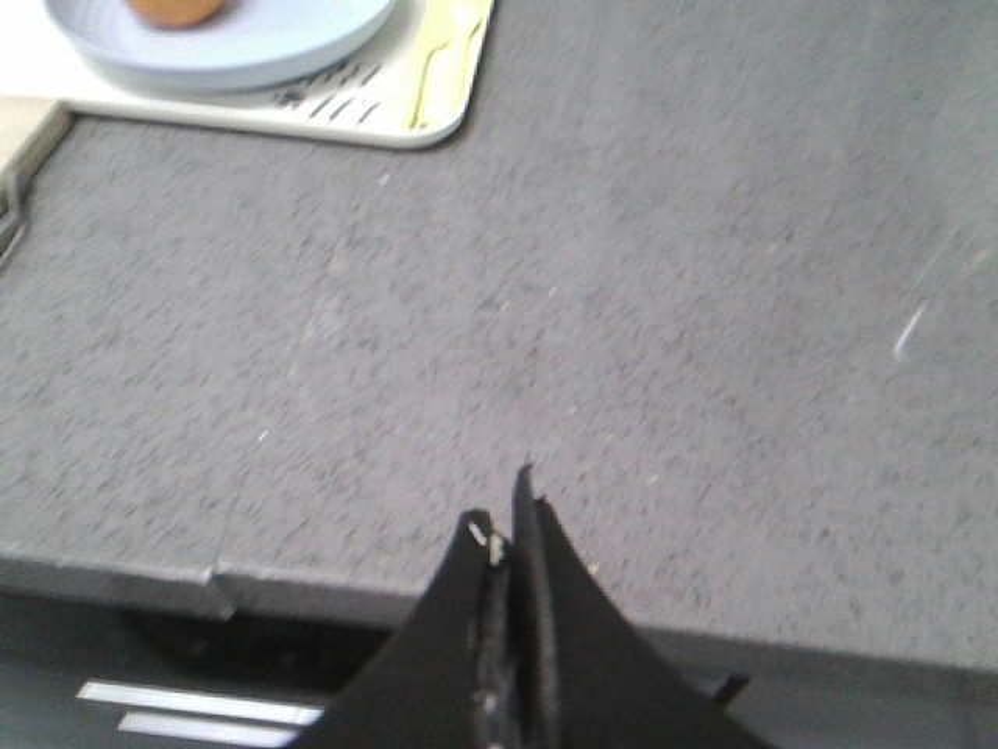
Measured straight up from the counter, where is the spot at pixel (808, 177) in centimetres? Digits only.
0.0
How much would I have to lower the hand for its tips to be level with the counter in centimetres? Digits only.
16.7
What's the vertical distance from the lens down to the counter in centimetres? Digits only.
27.7
